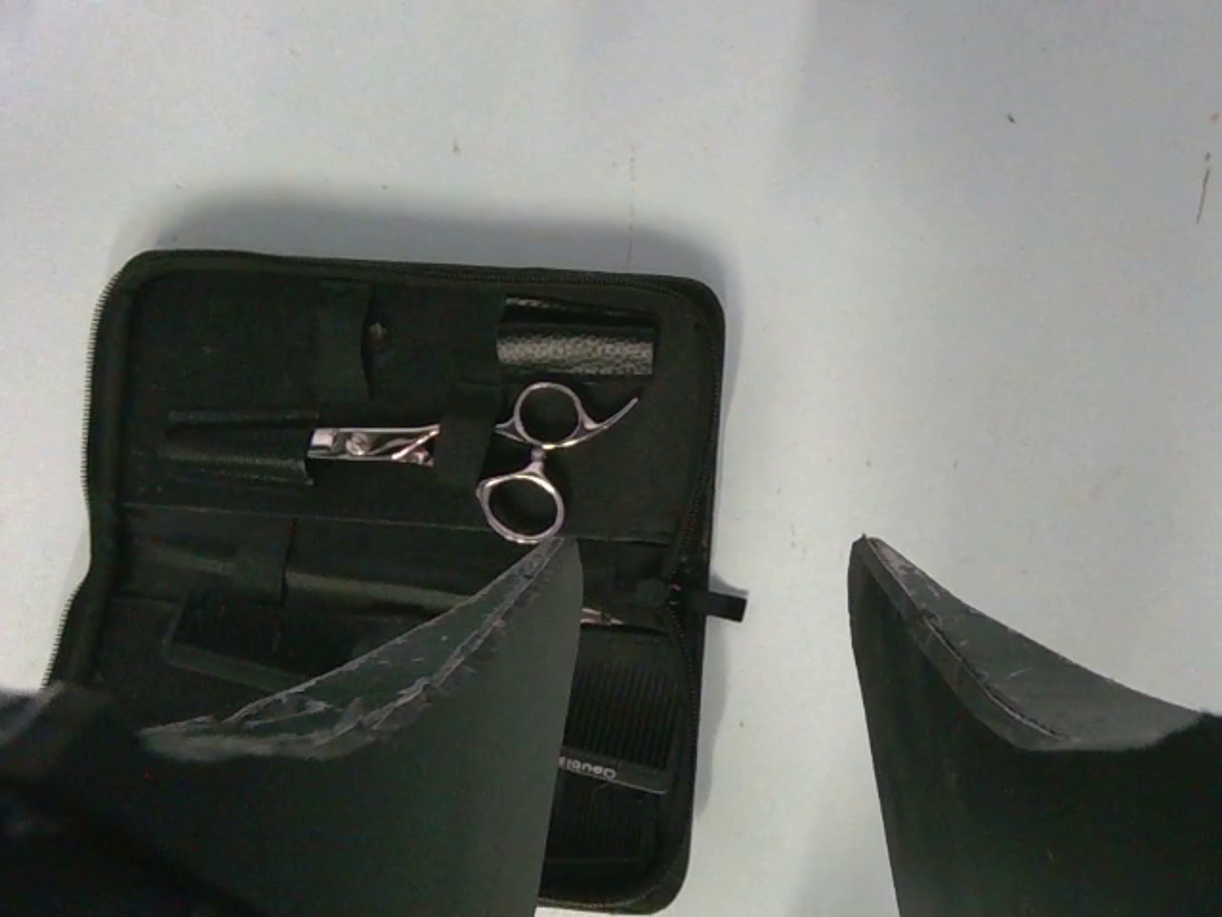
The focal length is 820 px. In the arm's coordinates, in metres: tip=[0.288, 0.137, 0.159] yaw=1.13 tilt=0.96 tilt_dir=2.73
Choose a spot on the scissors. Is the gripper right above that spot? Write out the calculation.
Scissors: at (354, 444)
Going straight down, the gripper lands at: (735, 540)
Offset right in the image: about -0.131 m
Offset up in the image: about 0.033 m
Image right, in the arm's axes = (cos(yaw), sin(yaw)) = (cos(1.13), sin(1.13)) = (0.427, 0.904)
Image up, in the arm's axes = (-sin(yaw), cos(yaw)) = (-0.904, 0.427)
Move = offset right * image right + offset up * image up = -0.131 * (0.427, 0.904) + 0.033 * (-0.904, 0.427) = (-0.086, -0.104) m
Goal = tip + move = (0.288, 0.137) + (-0.086, -0.104) = (0.202, 0.033) m
Length of the move = sqrt((-0.086)^2 + (-0.104)^2) = 0.135 m
Lined up (within 0.02 m)? 0.135 >= 0.02, so no
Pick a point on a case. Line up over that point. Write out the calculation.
Case: at (279, 554)
Going straight down, the gripper lands at: (735, 540)
Offset right in the image: about -0.160 m
Offset up in the image: about -0.006 m
Image right, in the arm's axes = (cos(yaw), sin(yaw)) = (cos(1.13), sin(1.13)) = (0.427, 0.904)
Image up, in the arm's axes = (-sin(yaw), cos(yaw)) = (-0.904, 0.427)
Move = offset right * image right + offset up * image up = -0.160 * (0.427, 0.904) + (-0.006) * (-0.904, 0.427) = (-0.063, -0.147) m
Goal = tip + move = (0.288, 0.137) + (-0.063, -0.147) = (0.225, -0.010) m
Length of the move = sqrt((-0.063)^2 + (-0.147)^2) = 0.160 m
Lined up already (within 0.02 m)? 0.160 >= 0.02, so no
